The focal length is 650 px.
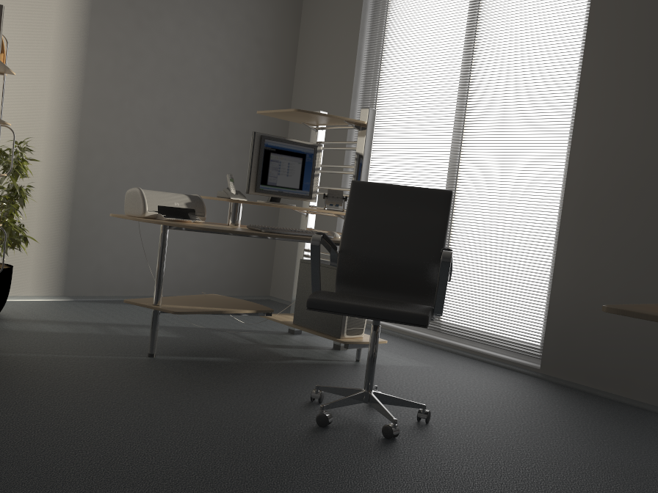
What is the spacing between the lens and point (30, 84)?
4.51 metres

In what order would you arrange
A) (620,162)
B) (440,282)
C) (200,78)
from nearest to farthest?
(440,282) < (620,162) < (200,78)

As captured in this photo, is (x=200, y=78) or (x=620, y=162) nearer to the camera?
(x=620, y=162)

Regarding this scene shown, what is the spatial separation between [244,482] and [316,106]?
14.0 ft

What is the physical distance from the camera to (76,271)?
4875mm

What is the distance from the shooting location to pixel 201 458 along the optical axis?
7.20 feet

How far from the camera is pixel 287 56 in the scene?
597cm

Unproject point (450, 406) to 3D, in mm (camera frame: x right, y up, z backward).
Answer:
(596, -787, -3199)

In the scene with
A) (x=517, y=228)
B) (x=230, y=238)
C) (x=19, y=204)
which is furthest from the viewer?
(x=230, y=238)

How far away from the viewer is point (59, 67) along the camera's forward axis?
4629 mm

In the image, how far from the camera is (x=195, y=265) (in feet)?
18.3

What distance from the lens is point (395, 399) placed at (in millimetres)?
2865

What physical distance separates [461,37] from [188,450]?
3.80 meters

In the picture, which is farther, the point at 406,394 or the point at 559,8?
the point at 559,8

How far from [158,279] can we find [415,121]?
2653 mm

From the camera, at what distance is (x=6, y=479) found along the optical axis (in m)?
1.87

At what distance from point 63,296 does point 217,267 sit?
1.36 meters

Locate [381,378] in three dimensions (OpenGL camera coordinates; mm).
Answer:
(290, -730, -3608)

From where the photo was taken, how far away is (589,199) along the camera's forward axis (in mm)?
3938

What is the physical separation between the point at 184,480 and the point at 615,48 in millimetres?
3406

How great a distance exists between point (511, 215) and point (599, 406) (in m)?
1.38

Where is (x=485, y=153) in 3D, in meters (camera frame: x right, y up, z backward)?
(1.12, 0.67, -4.71)
